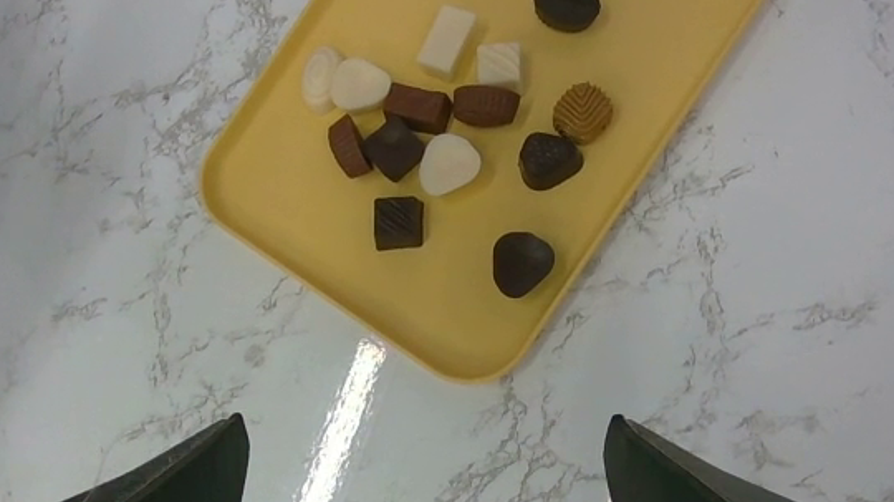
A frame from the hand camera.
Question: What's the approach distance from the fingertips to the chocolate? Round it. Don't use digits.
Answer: Twenty-three centimetres.

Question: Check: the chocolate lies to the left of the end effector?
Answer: Yes.

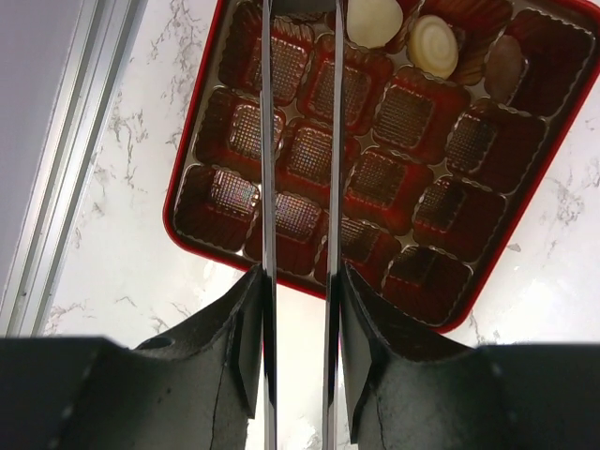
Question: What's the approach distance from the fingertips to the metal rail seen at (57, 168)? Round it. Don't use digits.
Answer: Twelve centimetres.

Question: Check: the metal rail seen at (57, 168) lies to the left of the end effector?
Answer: Yes.

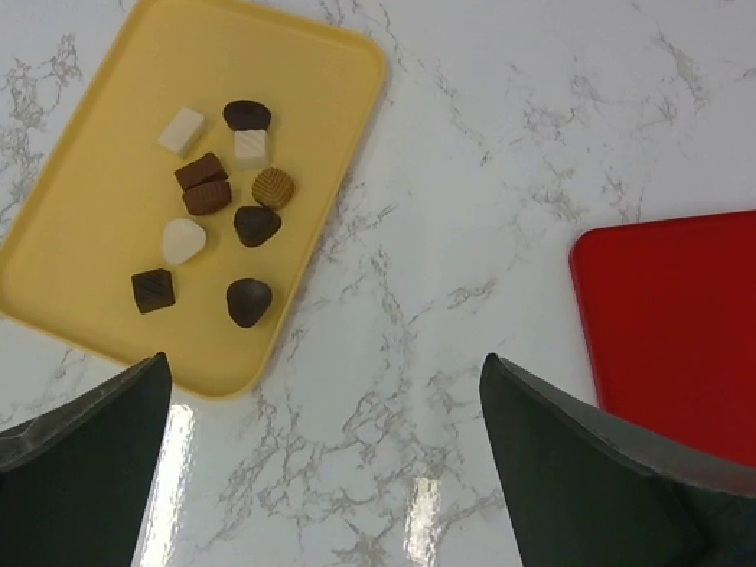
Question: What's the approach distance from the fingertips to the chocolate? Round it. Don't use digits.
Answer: Twenty-four centimetres.

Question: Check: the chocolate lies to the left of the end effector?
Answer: Yes.

